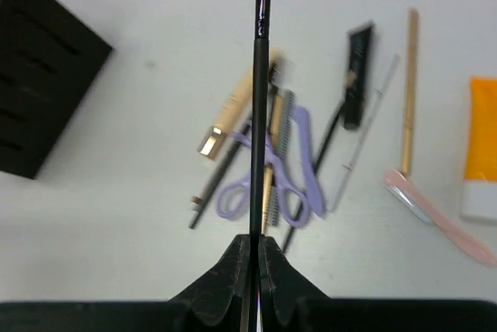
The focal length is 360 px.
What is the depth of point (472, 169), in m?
0.255
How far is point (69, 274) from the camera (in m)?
0.364
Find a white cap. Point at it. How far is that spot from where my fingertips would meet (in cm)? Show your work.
Where the fingertips would meet: at (254, 243), depth ≈ 14.9 cm
White cap: at (489, 202), depth ≈ 25.2 cm
Ahead = object depth − fingertip depth = 25.2 − 14.9 = 10.3 cm
Right of the fingertips ≈ 16.7 cm
Down from the fingertips ≈ -1.4 cm
Total distance = √(ahead² + right² + down²) = √(10.3² + 16.7² + (-1.4)²) = 19.7 cm
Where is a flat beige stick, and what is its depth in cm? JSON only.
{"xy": [234, 108], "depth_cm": 33.5}
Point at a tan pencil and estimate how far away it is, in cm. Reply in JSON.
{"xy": [411, 85], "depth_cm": 29.0}
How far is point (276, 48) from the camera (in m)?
0.335
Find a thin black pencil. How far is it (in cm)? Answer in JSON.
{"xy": [257, 113], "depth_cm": 13.8}
